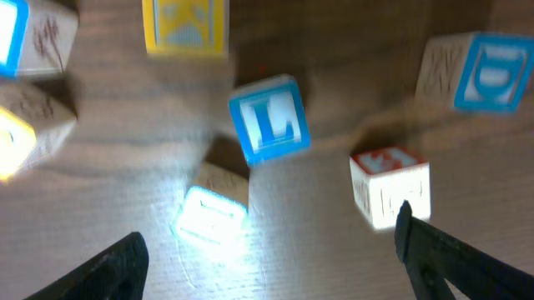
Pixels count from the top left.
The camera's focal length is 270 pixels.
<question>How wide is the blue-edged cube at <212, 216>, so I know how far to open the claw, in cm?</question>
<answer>3.0</answer>
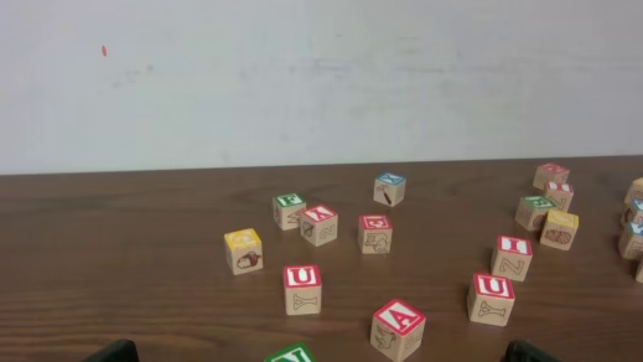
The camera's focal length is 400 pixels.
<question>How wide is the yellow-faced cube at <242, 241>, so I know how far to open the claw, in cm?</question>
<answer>3.3</answer>
